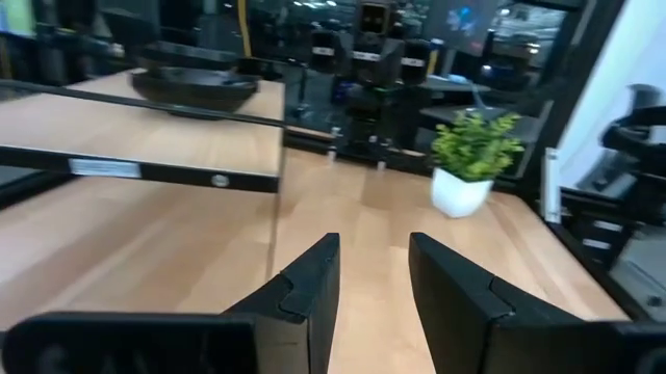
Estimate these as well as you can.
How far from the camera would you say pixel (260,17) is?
It's 346.8 cm away.
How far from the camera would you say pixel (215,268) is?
It's 34.1 cm away.
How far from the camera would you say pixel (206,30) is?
It's 307.4 cm away.
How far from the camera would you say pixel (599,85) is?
It's 240.0 cm away.
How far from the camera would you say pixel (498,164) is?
It's 51.1 cm away.
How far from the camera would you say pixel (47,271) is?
It's 29.7 cm away.
